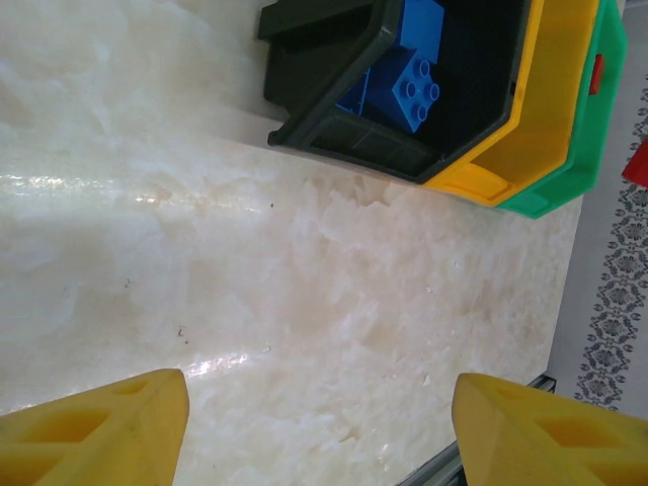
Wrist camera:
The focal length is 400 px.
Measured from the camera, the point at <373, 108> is 226 millimeters away.
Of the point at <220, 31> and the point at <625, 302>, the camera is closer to the point at <220, 31>.
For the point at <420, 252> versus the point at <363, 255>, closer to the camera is the point at <363, 255>.
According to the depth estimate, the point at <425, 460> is 418 millimeters from the camera.
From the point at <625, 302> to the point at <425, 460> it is 538 millimeters.
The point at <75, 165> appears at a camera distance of 147 millimeters.
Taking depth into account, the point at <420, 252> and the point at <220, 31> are 227 millimeters apart.
